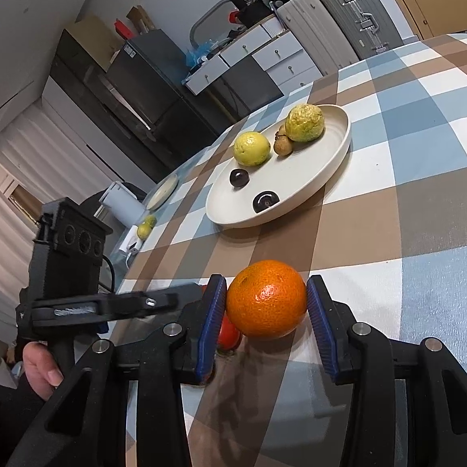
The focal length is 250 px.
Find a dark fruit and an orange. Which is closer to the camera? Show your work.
Dark fruit: at (266, 199), depth ≈ 23.1 cm
Orange: at (266, 295), depth ≈ 11.0 cm
Compare the depths: 11.0 < 23.1
Closer to the camera: orange
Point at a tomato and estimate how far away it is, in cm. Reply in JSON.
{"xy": [230, 335], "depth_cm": 15.7}
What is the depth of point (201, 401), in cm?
14.7
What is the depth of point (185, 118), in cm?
209.1
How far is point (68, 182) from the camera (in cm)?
256.4
